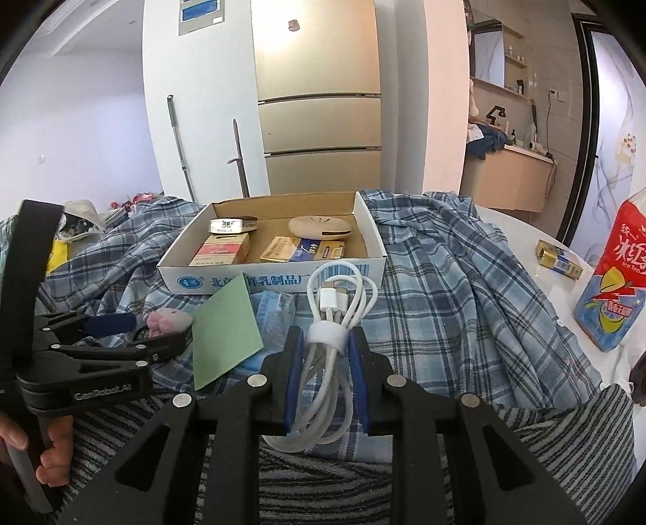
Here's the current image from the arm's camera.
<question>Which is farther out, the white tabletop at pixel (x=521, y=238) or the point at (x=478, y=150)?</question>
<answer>The point at (x=478, y=150)</answer>
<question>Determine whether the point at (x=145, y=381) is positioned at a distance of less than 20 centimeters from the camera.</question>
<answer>Yes</answer>
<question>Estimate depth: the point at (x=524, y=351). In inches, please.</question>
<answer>5.9 inches</answer>
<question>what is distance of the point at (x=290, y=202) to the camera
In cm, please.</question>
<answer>37.8 centimeters</answer>
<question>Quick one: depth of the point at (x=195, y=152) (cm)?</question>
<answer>140.4 centimeters</answer>
